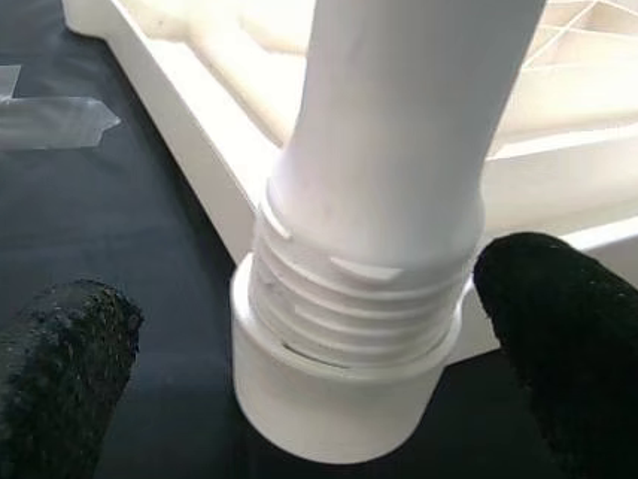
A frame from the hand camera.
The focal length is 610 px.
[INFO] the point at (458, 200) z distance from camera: 108 mm.
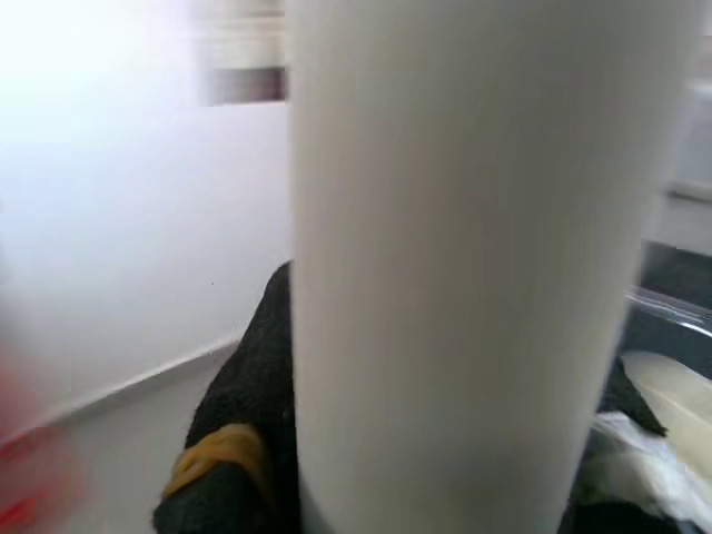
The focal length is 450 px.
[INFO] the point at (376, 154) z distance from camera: 54 mm.
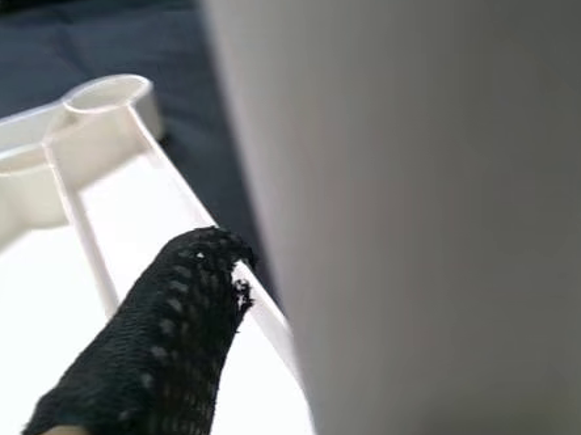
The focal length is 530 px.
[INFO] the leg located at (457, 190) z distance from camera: 49 mm.
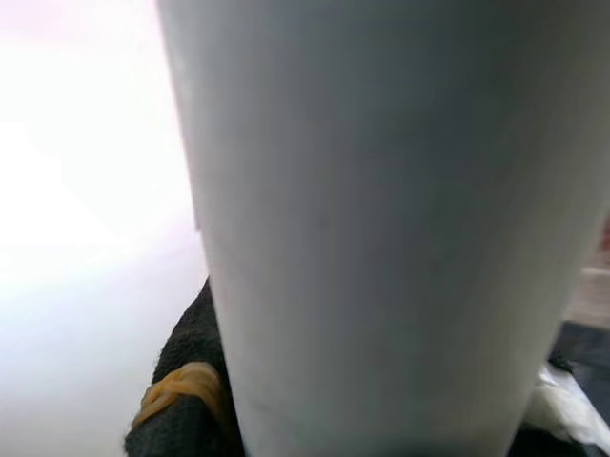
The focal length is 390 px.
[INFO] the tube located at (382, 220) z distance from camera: 55 mm.
